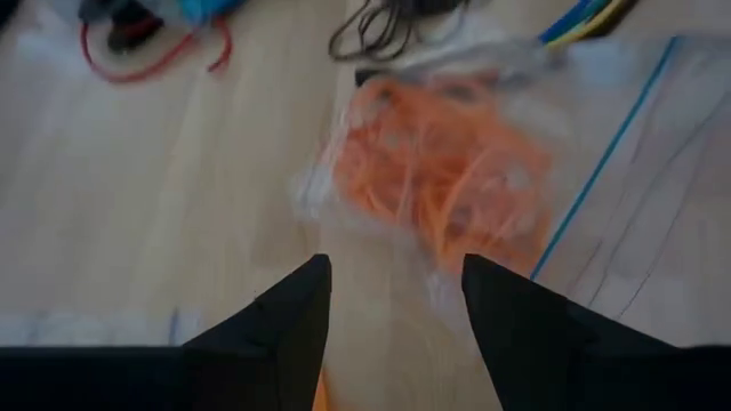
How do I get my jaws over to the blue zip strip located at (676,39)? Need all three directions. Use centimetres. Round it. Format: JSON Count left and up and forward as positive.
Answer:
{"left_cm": -16, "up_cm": 7, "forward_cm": 13}
